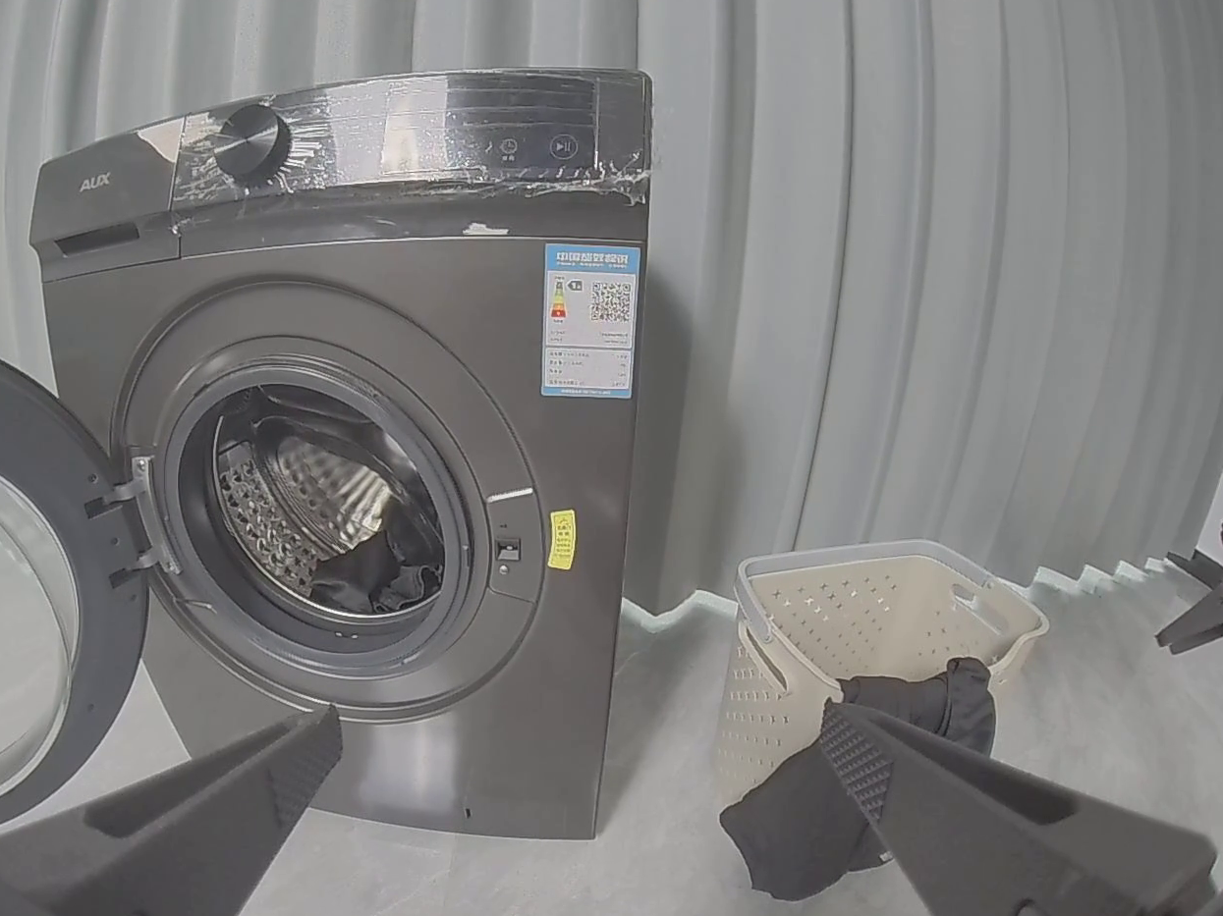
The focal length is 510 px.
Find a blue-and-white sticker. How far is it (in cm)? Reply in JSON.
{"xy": [586, 277], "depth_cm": 35.3}
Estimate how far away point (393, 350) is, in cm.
38.4
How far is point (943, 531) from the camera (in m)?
1.065
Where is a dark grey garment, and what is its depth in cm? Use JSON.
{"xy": [797, 832], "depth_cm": 43.5}
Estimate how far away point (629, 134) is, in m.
0.315
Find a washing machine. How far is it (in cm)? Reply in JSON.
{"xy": [325, 459], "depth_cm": 73.3}
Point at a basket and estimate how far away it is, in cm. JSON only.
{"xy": [888, 607], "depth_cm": 71.9}
